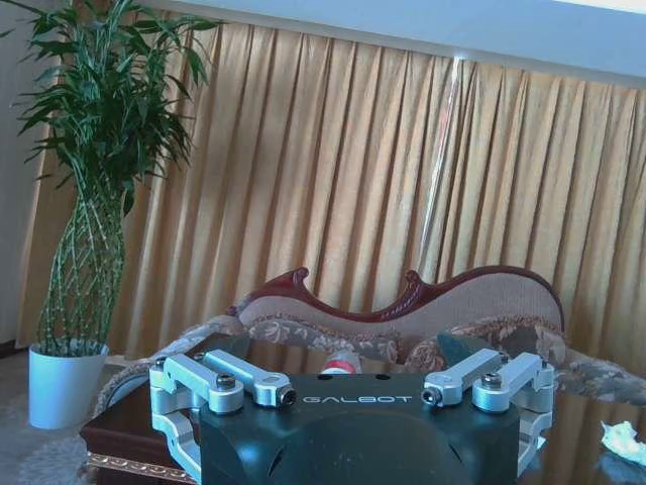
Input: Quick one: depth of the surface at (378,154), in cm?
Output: Around 255.4 cm
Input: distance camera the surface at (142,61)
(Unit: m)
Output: Around 2.027 m
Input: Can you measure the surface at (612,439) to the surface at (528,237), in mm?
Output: Around 2229 mm
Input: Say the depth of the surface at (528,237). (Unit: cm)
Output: Around 258.5 cm
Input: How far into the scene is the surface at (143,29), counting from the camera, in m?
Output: Around 2.033 m
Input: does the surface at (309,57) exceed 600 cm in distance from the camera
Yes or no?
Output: No
